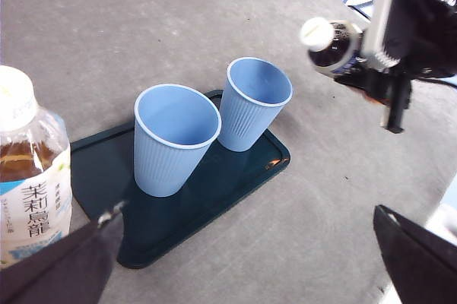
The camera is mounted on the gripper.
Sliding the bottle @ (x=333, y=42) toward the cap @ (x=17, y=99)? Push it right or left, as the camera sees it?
left
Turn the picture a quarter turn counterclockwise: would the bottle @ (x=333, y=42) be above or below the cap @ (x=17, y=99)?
above
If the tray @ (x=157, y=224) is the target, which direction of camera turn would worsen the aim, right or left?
right
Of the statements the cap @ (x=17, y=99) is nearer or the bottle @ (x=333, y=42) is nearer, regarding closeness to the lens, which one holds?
the cap is nearer
